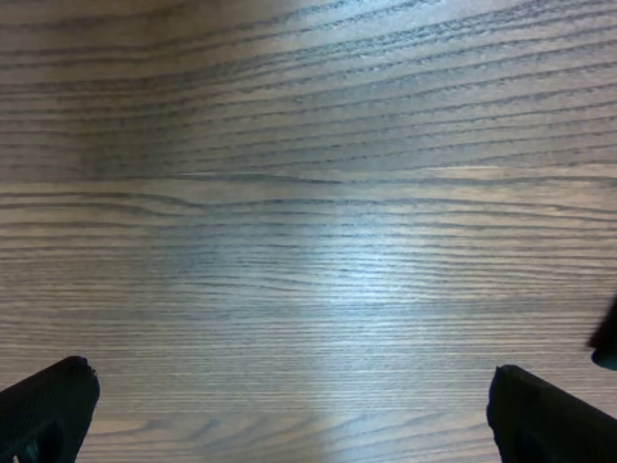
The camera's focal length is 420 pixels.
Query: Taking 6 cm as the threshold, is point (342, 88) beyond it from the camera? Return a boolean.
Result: true
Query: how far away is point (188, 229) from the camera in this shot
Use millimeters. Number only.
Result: 187
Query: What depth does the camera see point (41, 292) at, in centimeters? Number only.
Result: 20.2
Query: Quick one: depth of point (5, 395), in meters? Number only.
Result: 0.070
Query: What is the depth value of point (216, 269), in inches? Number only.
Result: 7.9
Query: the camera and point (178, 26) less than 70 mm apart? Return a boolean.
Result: false
